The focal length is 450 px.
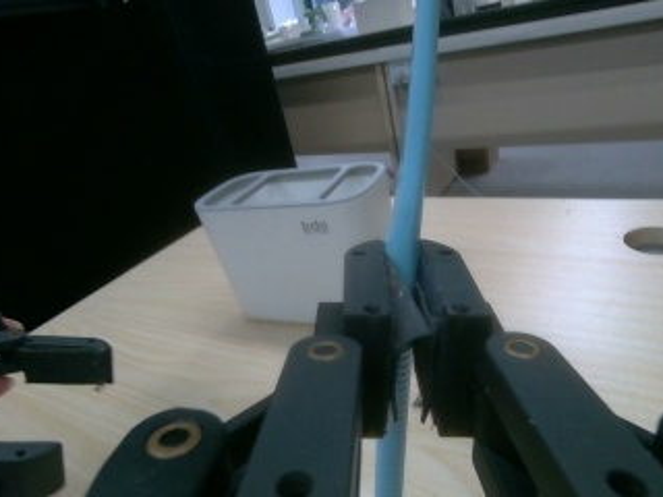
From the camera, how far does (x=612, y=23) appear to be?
119.5 cm

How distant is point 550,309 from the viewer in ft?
1.06

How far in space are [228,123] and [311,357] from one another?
54.34 inches

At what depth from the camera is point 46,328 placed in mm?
476

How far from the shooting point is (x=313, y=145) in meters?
1.95

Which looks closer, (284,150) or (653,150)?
(284,150)

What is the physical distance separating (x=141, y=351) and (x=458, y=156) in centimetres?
210.8

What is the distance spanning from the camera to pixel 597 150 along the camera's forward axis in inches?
86.74

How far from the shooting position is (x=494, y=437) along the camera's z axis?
0.229 feet

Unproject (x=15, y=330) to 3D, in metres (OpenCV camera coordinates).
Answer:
(-0.158, 0.041, 0.234)

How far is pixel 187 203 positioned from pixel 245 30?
515 millimetres

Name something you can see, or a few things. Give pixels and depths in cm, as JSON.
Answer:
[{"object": "white holder", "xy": [295, 239], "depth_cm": 33.0}]

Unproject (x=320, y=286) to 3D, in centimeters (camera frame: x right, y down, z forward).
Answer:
(-0.8, 3.0, 34.9)

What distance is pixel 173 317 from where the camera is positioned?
43.7 centimetres

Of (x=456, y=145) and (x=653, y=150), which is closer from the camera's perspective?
(x=456, y=145)

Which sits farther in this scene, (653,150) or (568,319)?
(653,150)

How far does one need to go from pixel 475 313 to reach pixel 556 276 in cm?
32.0

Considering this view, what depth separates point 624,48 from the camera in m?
1.24
